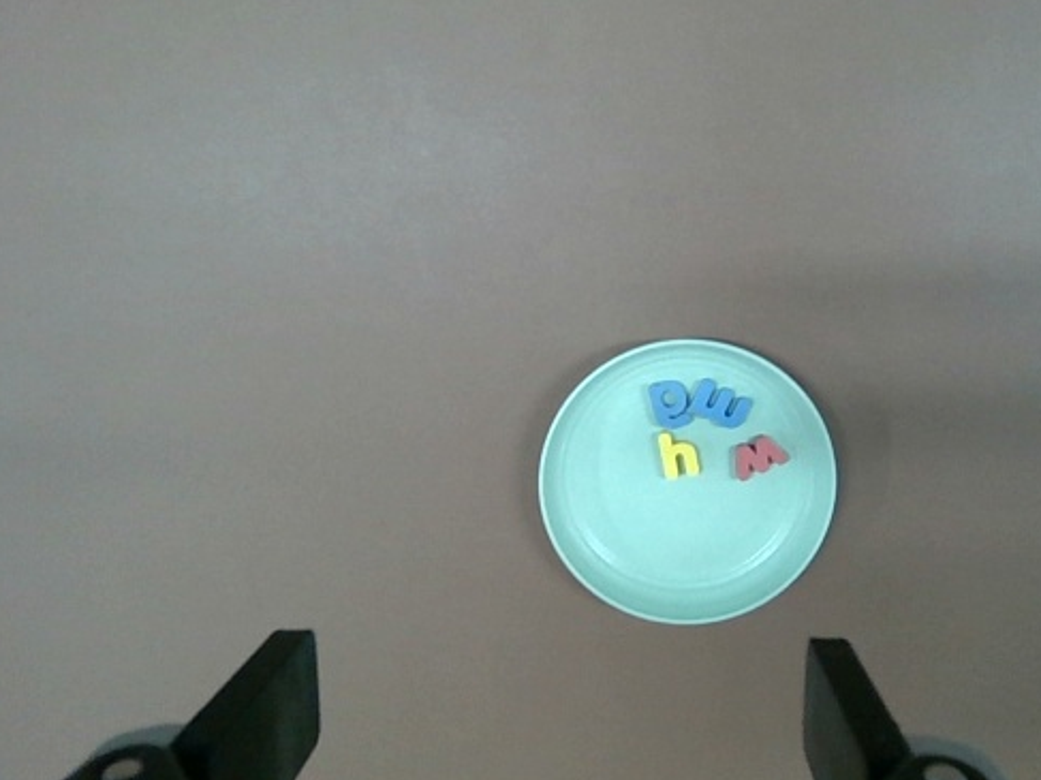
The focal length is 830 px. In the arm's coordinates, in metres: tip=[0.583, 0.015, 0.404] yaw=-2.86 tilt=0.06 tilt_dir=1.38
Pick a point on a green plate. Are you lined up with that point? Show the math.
Green plate: pixel (702, 548)
Where the gripper would land: (616, 376)
Offset right in the image ≈ 0.058 m
Offset up in the image ≈ -0.126 m
Image right, in the arm's axes = (cos(yaw), sin(yaw)) = (cos(-2.86), sin(-2.86)) = (-0.961, -0.278)
Image up, in the arm's axes = (-sin(yaw), cos(yaw)) = (0.278, -0.961)
Move = offset right · image right + offset up · image up = 0.058 · (-0.961, -0.278) + (-0.126) · (0.278, -0.961) = (-0.091, 0.105) m
Target = tip + move = (0.583, 0.015) + (-0.091, 0.105) = (0.492, 0.120) m
Length of the move = √((-0.091)² + 0.105²) = 0.139 m
Lined up (within 0.02 m)? 0.139 ≥ 0.02, so no
